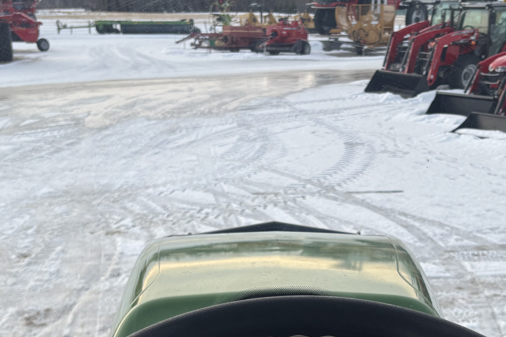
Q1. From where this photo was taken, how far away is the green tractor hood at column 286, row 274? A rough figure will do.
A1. 2.7 m

